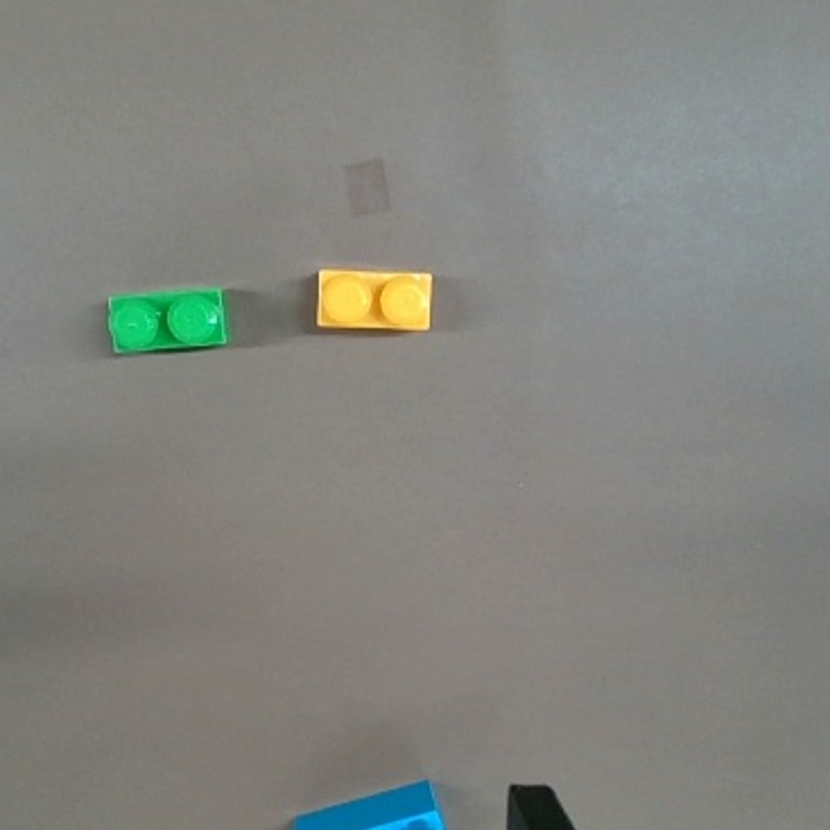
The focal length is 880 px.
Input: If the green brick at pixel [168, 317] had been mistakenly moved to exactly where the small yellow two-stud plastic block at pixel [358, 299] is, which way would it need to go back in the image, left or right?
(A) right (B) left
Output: (B) left
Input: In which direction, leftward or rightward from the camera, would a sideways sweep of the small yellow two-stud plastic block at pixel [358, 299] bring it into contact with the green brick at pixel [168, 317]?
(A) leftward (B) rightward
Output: (A) leftward
